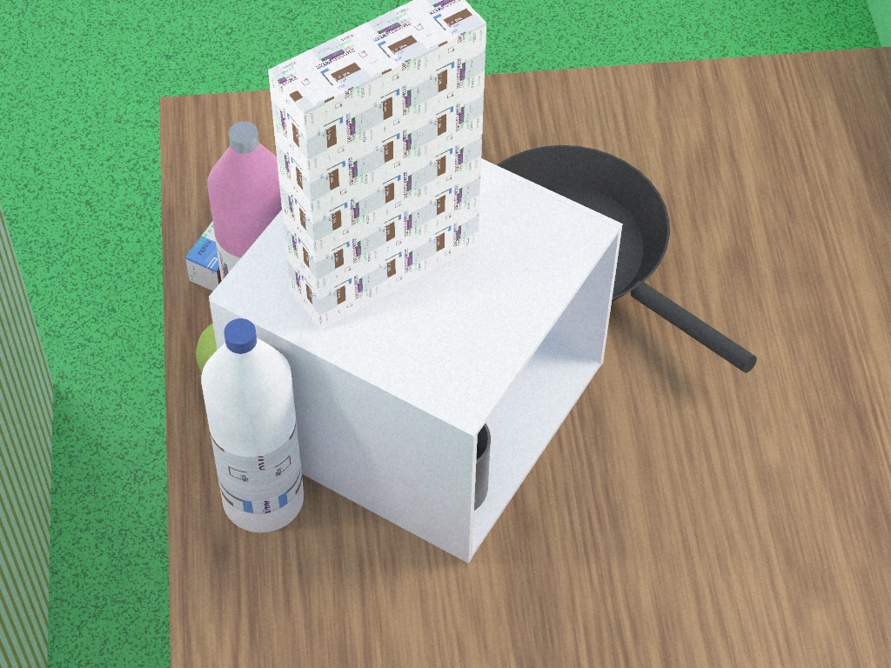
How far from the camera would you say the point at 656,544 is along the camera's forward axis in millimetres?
1988

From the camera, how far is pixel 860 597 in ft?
6.41

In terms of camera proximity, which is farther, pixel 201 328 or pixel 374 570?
pixel 201 328

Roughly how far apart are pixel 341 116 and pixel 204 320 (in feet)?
1.97

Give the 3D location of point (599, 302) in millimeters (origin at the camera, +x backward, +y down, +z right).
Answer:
(-2024, -34, 167)

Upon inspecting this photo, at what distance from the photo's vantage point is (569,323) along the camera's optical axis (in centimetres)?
208.7

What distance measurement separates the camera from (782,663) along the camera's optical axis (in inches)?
75.20

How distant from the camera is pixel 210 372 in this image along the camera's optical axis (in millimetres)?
1806

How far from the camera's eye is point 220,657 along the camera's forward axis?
190.8 cm

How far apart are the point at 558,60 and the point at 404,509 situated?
1.47m

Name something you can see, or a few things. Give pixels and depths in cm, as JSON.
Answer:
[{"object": "box", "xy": [380, 154], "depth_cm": 168.1}]

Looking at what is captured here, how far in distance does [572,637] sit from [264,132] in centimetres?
77.1

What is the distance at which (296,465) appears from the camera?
1.94m

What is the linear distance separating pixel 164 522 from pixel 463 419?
3.454 feet

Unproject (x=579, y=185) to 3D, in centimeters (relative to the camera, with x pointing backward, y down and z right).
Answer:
(-226.5, -18.0, 16.2)

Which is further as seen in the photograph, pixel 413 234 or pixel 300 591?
pixel 300 591

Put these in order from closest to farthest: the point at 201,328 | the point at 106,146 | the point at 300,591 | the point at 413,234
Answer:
the point at 413,234
the point at 300,591
the point at 201,328
the point at 106,146

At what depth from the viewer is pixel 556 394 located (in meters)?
2.09
